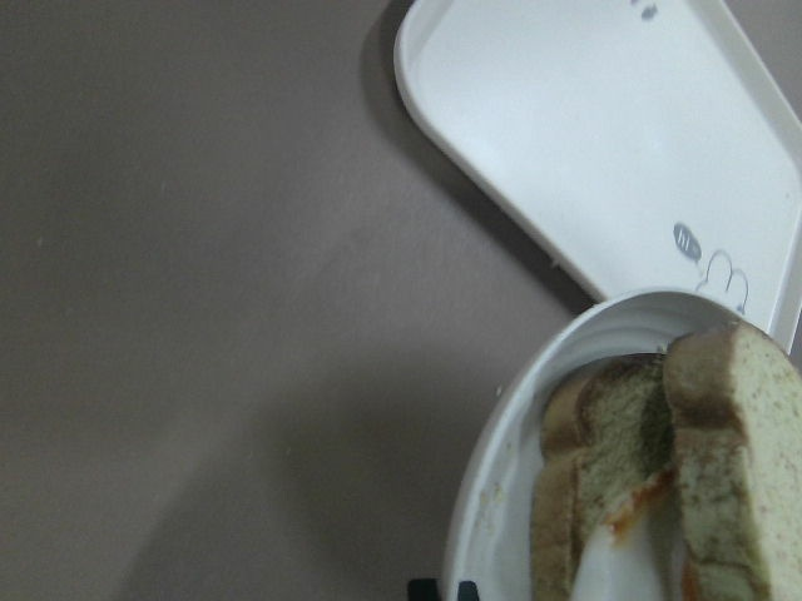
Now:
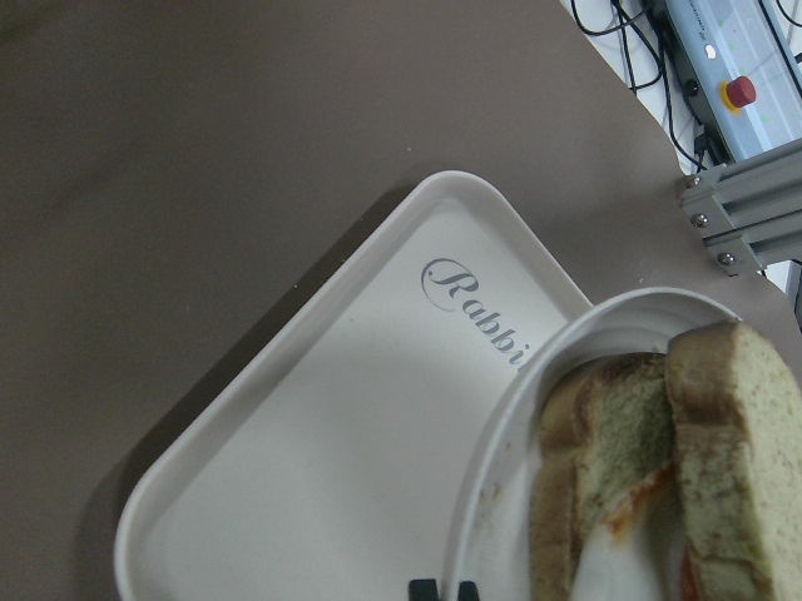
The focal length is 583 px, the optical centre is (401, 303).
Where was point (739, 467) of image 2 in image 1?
moved
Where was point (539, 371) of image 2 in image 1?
moved
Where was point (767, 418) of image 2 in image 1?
moved
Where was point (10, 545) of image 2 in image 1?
[327, 50]
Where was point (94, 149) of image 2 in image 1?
out of view
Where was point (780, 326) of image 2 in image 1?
out of view
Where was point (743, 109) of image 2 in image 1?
out of view
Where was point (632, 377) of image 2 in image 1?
moved
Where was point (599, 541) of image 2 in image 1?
moved
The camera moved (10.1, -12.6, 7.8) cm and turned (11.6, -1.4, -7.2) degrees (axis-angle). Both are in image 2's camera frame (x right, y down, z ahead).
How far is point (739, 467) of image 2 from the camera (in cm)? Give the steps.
In image 1: it moved, so can't triangulate
Depth ≈ 15.6 cm
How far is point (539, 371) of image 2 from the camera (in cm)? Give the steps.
In image 1: it moved, so can't triangulate
Depth ≈ 19.2 cm
